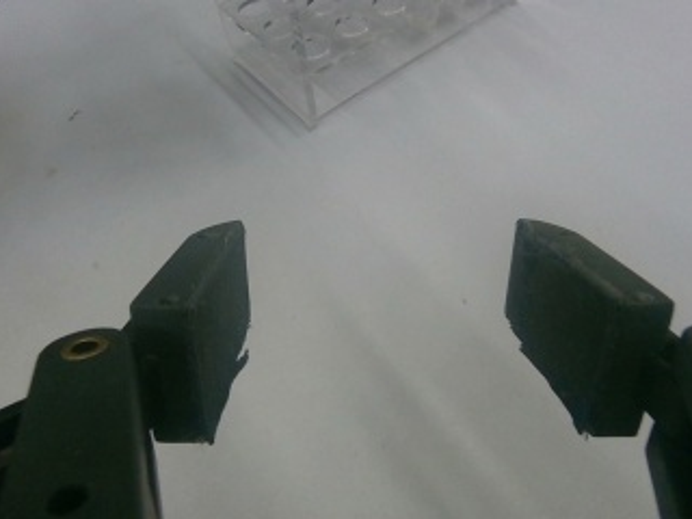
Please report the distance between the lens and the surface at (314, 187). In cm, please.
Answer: 22.0 centimetres
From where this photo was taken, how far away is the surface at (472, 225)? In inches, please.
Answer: 8.0 inches
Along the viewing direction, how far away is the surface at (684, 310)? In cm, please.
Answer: 17.5 centimetres
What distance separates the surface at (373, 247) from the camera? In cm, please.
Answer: 20.1 centimetres
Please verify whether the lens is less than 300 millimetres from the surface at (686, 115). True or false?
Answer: True
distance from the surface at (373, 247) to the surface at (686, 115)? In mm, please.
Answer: 165 millimetres
